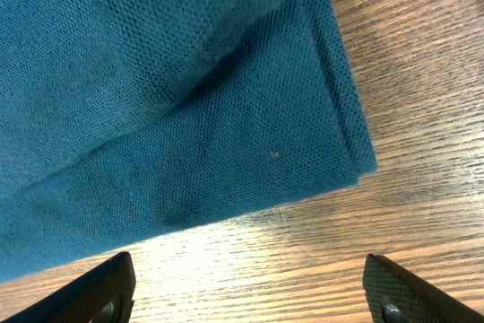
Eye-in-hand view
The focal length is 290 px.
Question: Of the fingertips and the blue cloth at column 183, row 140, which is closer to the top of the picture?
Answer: the blue cloth at column 183, row 140

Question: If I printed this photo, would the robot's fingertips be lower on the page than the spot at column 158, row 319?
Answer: no

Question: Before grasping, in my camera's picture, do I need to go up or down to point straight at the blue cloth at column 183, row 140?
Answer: up

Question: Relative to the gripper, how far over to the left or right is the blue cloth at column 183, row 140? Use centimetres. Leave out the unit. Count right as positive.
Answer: -2.5

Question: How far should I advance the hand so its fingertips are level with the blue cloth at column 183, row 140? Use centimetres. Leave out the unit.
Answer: 2.1

